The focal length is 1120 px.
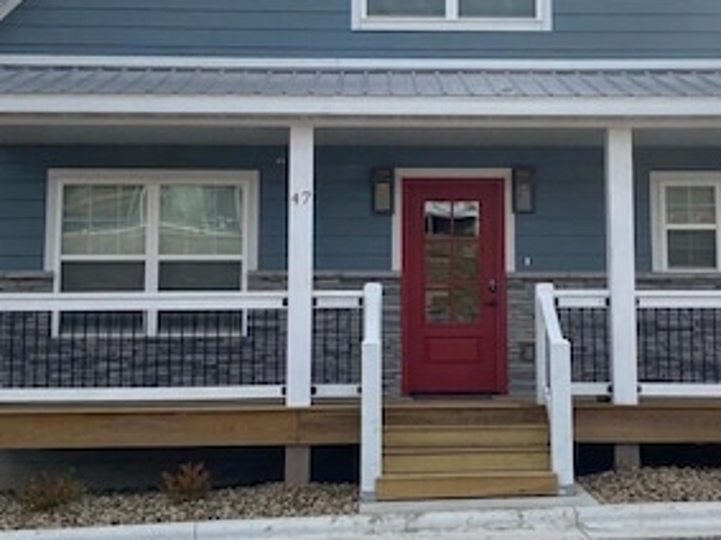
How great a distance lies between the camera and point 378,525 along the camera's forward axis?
27.1 feet

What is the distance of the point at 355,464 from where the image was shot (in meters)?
10.3

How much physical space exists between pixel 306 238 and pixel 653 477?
11.4 ft

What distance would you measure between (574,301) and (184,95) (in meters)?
3.70

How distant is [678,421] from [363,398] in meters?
2.71

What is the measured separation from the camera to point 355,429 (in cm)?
937

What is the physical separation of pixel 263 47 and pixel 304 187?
2.15m

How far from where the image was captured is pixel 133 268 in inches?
437

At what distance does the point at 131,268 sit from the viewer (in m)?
11.1

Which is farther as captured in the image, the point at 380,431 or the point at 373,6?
the point at 373,6

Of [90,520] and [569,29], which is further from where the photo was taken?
[569,29]

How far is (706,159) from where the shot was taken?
36.3ft

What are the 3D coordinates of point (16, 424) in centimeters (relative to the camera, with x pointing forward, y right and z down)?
(938, -277, 123)

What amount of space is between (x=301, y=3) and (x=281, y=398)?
391 cm

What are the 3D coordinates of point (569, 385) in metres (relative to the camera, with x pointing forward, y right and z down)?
(9.00, 1.68, 0.93)

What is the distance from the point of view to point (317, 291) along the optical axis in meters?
10.0

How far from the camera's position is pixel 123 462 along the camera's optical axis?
1022 centimetres

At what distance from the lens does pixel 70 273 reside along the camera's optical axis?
36.5ft

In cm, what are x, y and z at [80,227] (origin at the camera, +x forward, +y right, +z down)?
(1114, -272, -42)

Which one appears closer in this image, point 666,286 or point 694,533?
point 694,533

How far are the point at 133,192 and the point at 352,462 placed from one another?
3.42 meters
